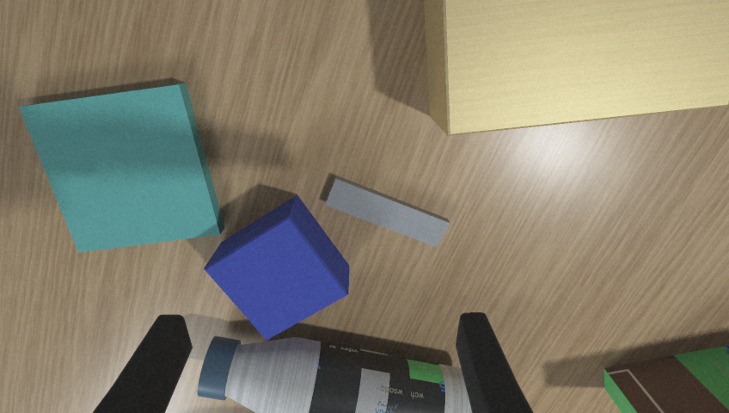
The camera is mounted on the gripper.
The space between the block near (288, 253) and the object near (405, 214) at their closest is 1.0 centimeters.
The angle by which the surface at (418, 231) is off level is 0 degrees.
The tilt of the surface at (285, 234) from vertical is 90 degrees.
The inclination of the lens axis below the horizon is 69 degrees.
